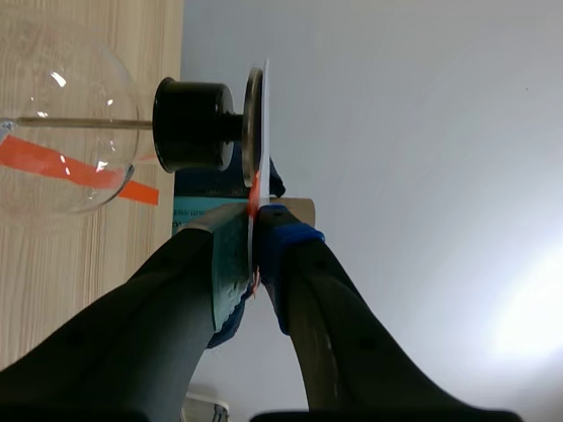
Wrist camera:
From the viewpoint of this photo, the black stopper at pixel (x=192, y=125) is 6 in away.
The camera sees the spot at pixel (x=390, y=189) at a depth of 45 in.
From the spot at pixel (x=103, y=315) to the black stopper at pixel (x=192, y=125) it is 4 in.
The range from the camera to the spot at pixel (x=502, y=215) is 46 in.
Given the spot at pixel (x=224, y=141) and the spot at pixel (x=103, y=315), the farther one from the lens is the spot at pixel (x=224, y=141).
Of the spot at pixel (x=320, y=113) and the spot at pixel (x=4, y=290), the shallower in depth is the spot at pixel (x=4, y=290).
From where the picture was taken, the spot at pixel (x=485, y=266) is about 52 in away.
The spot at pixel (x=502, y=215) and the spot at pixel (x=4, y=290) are 49 in apart.
